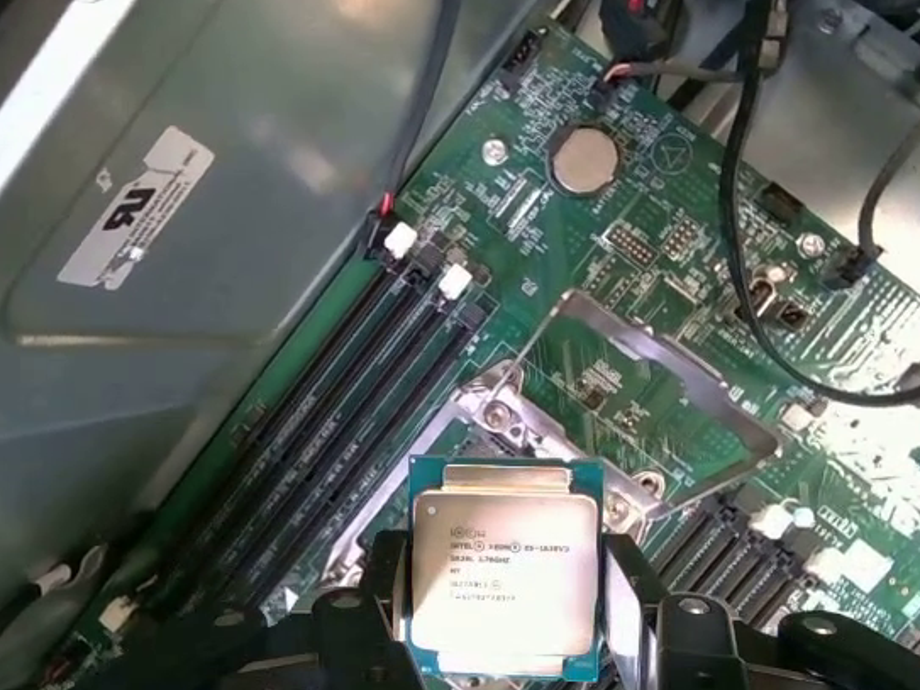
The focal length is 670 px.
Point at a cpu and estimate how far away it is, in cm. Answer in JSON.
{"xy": [507, 570], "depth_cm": 14.0}
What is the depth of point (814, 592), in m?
0.21
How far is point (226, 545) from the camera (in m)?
0.22
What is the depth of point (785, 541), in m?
0.19
